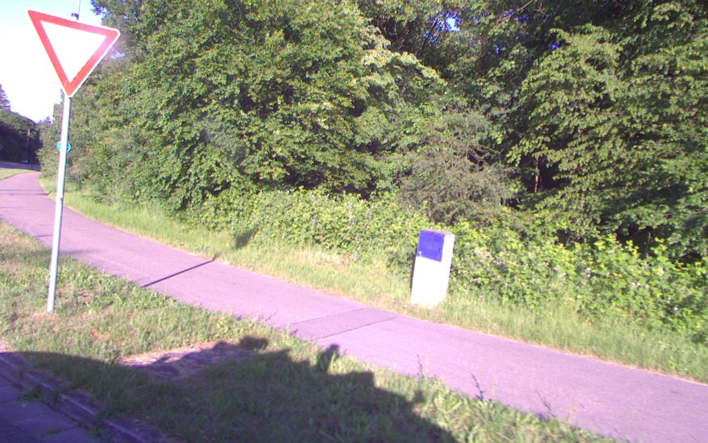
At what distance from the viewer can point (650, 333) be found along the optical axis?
7261mm

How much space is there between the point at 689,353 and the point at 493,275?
115 inches

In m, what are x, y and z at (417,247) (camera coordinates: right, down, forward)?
(1.17, 0.47, 10.08)

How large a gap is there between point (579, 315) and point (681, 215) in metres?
3.47

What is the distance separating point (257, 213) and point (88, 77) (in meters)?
8.15

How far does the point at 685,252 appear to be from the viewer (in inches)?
363

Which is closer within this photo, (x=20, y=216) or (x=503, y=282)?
(x=503, y=282)

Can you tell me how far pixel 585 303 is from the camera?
7.97 metres

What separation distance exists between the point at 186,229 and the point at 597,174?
10.2 metres

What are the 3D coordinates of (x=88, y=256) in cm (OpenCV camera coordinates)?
(-461, 59, 925)

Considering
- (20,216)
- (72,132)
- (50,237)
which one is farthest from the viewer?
(72,132)

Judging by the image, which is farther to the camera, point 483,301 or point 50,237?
point 50,237

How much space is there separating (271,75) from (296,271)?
6.17 metres

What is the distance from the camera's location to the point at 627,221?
10544mm

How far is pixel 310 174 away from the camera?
15933mm

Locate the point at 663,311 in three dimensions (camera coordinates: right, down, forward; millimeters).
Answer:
(4228, 1184, 7496)

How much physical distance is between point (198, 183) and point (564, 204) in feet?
30.7

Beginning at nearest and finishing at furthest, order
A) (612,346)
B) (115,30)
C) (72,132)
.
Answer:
(115,30) < (612,346) < (72,132)

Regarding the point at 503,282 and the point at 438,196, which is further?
the point at 438,196

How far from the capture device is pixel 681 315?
7331mm

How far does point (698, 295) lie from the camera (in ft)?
24.9

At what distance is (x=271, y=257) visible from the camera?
10.5m

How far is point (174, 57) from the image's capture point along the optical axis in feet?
47.7
